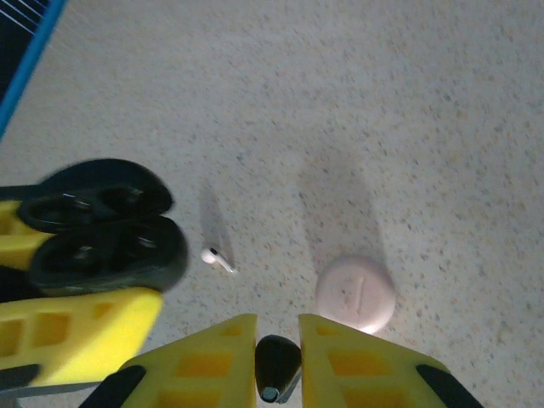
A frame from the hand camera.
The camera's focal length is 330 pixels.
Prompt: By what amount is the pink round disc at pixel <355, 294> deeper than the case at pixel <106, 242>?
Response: About 92 millimeters.

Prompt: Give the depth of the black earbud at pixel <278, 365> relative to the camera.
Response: About 87 millimeters.

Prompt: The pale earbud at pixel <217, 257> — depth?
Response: About 260 millimeters.

